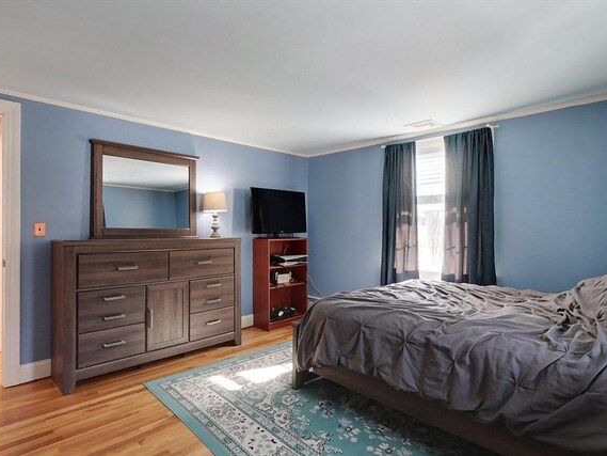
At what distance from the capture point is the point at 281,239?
430 cm

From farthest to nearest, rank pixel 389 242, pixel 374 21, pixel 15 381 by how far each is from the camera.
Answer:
pixel 389 242 → pixel 15 381 → pixel 374 21

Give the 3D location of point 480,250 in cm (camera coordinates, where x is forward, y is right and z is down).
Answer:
(344, 175, 22)

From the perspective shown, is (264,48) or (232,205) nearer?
(264,48)

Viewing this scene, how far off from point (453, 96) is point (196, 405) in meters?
3.10

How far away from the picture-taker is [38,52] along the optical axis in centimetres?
207

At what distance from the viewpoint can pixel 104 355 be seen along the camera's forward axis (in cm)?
267

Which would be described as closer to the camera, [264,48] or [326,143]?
[264,48]

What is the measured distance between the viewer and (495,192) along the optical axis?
3.44 m

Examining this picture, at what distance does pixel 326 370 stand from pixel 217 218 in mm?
2152

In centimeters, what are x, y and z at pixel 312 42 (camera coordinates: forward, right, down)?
(201, 5, -109)

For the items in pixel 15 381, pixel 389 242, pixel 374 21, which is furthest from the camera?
pixel 389 242

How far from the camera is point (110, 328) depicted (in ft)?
8.87

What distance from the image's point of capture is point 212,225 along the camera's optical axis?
12.4 feet

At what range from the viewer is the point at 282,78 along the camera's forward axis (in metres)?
2.49

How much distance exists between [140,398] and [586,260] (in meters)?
3.74

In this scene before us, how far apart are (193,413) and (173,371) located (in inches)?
31.7

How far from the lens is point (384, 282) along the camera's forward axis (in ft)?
13.6

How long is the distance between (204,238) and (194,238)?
21cm

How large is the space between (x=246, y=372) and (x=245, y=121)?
238cm

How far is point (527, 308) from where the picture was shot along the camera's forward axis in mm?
2276

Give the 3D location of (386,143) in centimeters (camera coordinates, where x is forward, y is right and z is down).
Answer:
(429, 103, -105)

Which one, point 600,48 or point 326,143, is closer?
point 600,48
